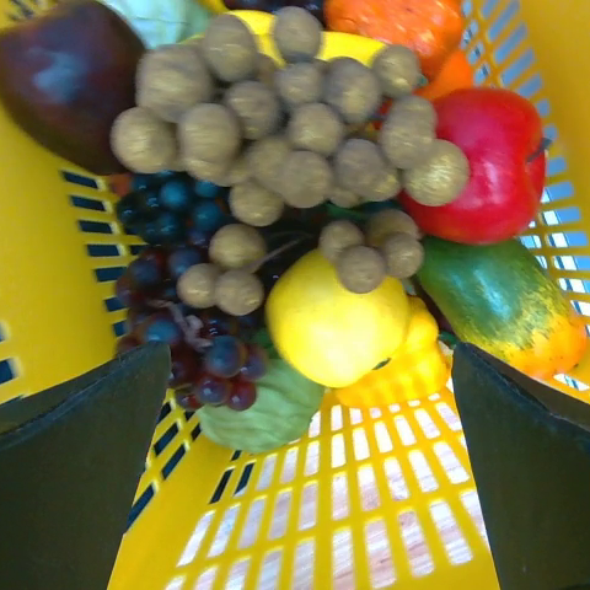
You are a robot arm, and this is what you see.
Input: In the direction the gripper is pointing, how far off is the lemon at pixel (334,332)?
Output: 5.9 cm.
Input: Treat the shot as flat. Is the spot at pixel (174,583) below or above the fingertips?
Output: Below.
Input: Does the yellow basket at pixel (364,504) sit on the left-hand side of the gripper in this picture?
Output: No.
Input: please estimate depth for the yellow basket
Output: 23.0 cm.
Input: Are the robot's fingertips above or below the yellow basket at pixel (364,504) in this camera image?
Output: Above.
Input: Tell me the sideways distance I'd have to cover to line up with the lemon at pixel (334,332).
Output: 0.9 cm right.
